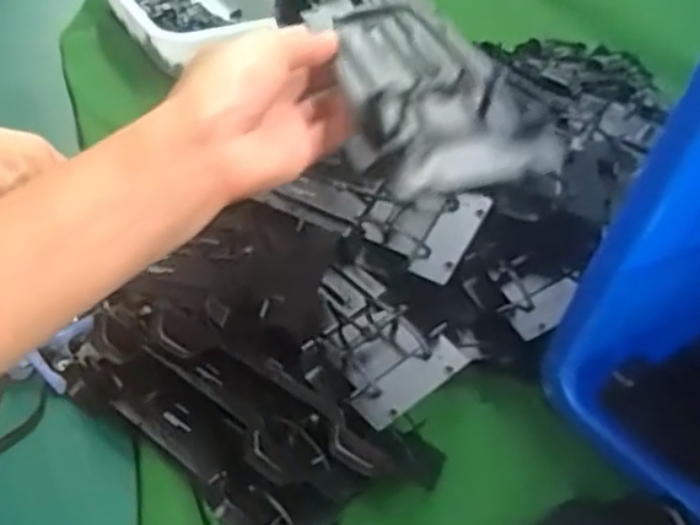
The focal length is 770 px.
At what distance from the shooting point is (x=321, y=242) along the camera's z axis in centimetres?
49.1

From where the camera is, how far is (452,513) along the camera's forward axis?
1.583ft

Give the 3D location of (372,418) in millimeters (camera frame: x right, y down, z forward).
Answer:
(10, 90, 453)

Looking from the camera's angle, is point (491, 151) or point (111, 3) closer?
point (491, 151)

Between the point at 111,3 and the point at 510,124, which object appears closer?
the point at 510,124

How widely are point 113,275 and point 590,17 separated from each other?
1014 mm

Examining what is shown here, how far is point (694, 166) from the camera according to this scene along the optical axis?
457 mm

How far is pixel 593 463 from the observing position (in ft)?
1.759

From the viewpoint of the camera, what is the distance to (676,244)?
50.5cm

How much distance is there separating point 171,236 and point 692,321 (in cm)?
41.3

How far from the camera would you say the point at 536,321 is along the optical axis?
541 mm

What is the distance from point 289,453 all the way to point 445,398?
0.148 m

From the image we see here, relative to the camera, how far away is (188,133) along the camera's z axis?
1.072 feet

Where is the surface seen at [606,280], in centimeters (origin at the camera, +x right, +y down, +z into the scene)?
(14.1, 1.2, 49.9)

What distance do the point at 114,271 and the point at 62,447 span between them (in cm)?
18.2

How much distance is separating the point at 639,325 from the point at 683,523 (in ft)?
0.452

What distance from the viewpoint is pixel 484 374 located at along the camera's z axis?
1.882 ft

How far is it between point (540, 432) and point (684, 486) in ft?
0.269

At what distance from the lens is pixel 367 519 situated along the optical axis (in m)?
0.459

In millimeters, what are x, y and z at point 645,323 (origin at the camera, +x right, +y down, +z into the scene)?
(185, 41, 568)
